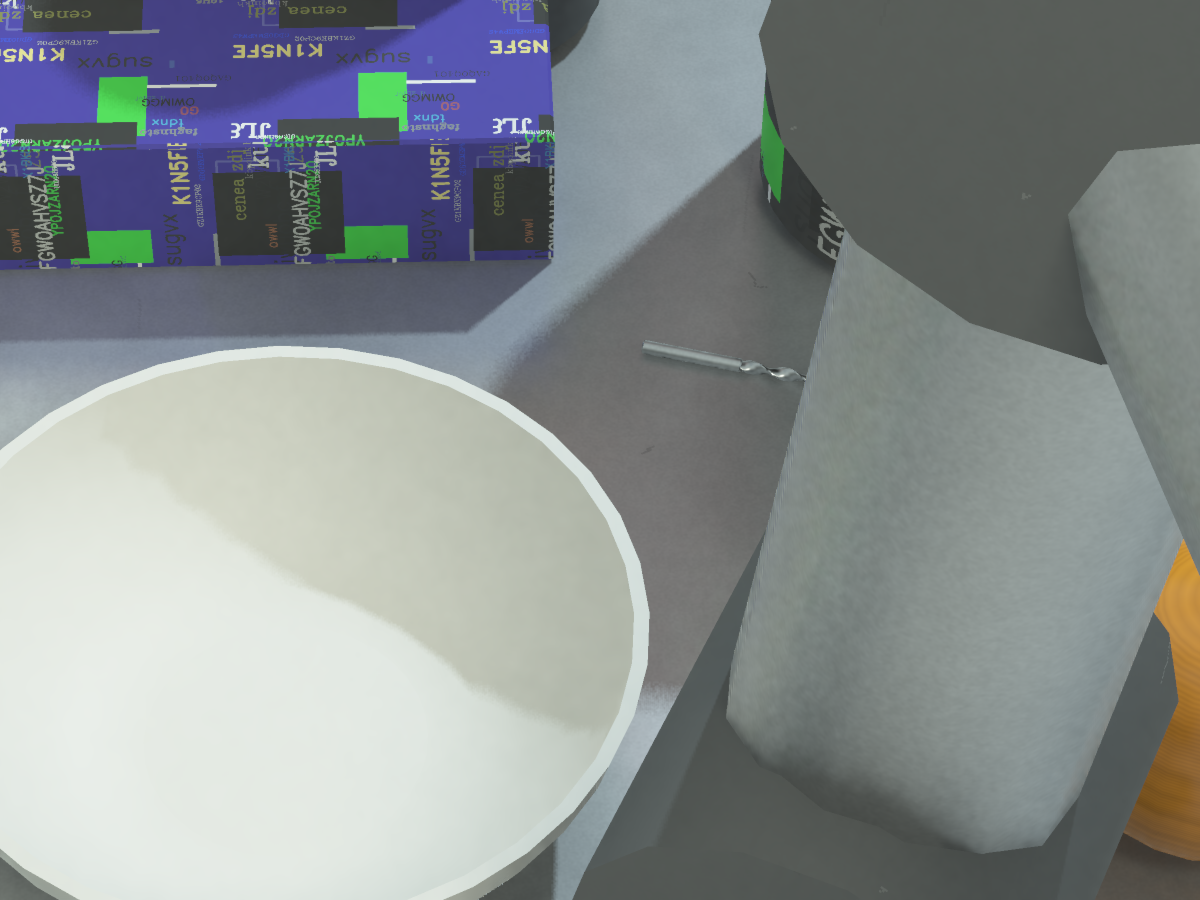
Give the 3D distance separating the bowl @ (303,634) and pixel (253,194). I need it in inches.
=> 4.3
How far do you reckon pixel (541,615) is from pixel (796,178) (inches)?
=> 5.1
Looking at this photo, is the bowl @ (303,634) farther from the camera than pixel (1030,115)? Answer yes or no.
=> Yes.
